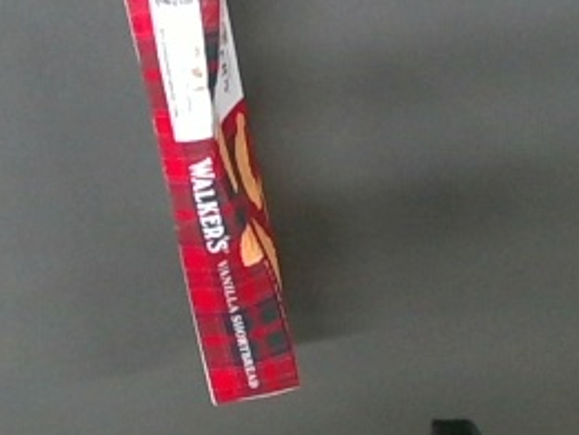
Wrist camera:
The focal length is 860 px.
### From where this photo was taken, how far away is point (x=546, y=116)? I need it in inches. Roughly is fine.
Estimated at 19 in.

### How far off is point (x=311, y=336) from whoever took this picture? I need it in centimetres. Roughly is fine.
About 50 cm from the camera.

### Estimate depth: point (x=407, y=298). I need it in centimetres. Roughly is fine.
Roughly 50 cm from the viewpoint.

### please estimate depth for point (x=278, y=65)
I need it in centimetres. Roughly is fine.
Depth: 45 cm.

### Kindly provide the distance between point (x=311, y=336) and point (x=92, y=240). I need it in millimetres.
About 137 mm, straight-line.

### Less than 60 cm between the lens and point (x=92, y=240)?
yep

